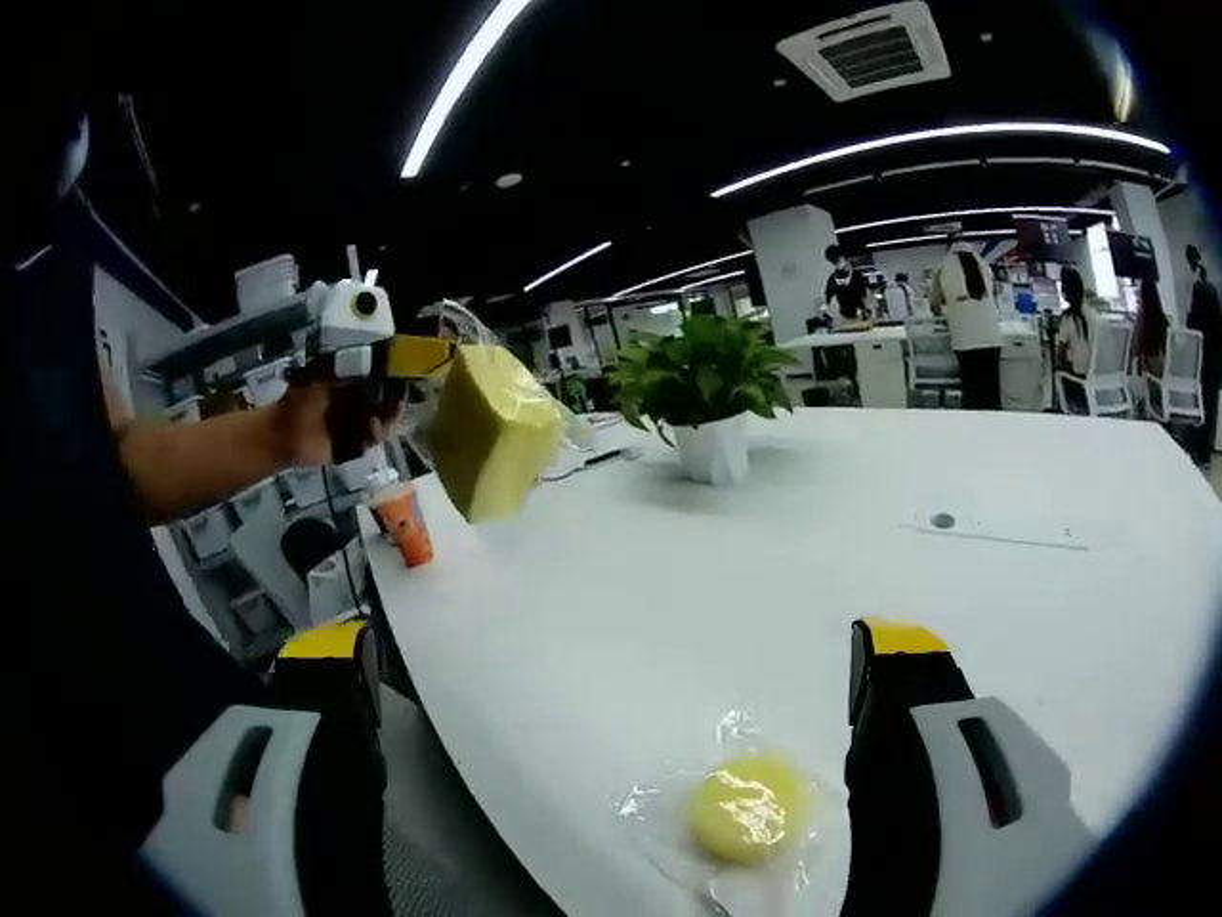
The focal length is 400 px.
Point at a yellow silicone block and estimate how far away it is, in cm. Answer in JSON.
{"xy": [493, 434], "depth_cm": 19.9}
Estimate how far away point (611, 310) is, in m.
5.291
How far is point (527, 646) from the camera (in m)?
0.438
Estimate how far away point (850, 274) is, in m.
3.156
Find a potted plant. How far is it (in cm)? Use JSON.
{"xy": [694, 381], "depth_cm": 69.5}
